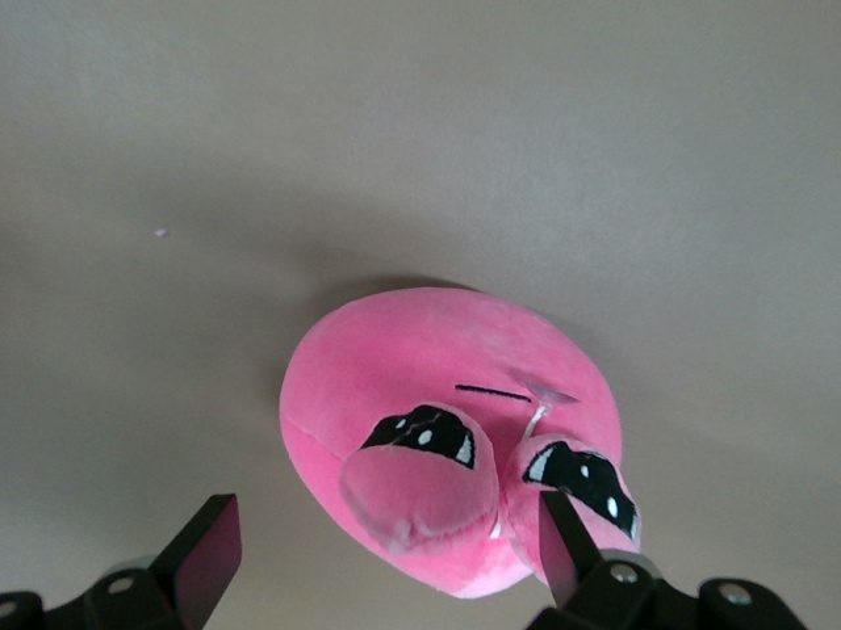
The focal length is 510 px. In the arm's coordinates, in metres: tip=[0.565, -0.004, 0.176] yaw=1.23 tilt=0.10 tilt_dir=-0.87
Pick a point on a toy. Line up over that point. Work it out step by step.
Toy: pixel (439, 406)
Where the gripper would land: (390, 501)
Offset right in the image ≈ 0.016 m
Offset up in the image ≈ 0.018 m
Image right, in the arm's axes = (cos(yaw), sin(yaw)) = (cos(1.23), sin(1.23)) = (0.334, 0.942)
Image up, in the arm's axes = (-sin(yaw), cos(yaw)) = (-0.942, 0.334)
Move = offset right · image right + offset up · image up = 0.016 · (0.334, 0.942) + 0.018 · (-0.942, 0.334) = (-0.012, 0.021) m
Target = tip + move = (0.565, -0.004) + (-0.012, 0.021) = (0.553, 0.017) m
Length of the move = √((-0.012)² + 0.021²) = 0.024 m
Lined up before moving (within 0.02 m)? 0.024 ≥ 0.02, so no
